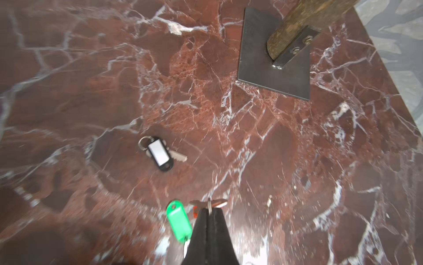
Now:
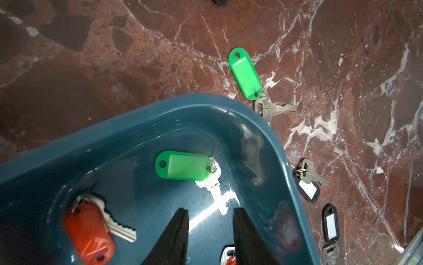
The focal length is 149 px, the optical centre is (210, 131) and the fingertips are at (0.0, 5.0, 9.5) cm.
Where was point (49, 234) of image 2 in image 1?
out of view
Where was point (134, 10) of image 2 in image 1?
[103, 181]
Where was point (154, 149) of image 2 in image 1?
out of view
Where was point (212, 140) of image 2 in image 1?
out of view
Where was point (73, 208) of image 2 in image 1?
out of view
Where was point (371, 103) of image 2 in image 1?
[305, 237]
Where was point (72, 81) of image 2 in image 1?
[49, 234]
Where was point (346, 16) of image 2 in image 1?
[273, 166]
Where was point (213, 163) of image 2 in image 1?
out of view
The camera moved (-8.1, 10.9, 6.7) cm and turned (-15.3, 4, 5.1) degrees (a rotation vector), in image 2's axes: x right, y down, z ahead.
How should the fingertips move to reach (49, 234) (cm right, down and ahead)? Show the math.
In image 1: out of view, so can't triangulate
Depth ≈ 10.0 cm
Right of the camera ≈ -10.9 cm
Down from the camera ≈ 6.5 cm
From the fingertips = (right, down, depth) - fingertips = (-10.9, 6.5, 10.0) - (0.0, 5.0, 9.5) = (-10.9, 1.5, 0.5) cm
Between the fingers? no
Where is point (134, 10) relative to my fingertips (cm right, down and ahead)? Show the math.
In image 1: (103, 181)
Lens distortion: small, but non-square pixels can throw off triangulation
Depth ≈ 11.6 cm
Right of the camera ≈ -6.0 cm
Down from the camera ≈ -8.9 cm
From the fingertips = (right, down, depth) - fingertips = (-6.0, -8.9, 11.6) - (0.0, 5.0, 9.5) = (-6.0, -13.9, 2.1) cm
Between the fingers? no
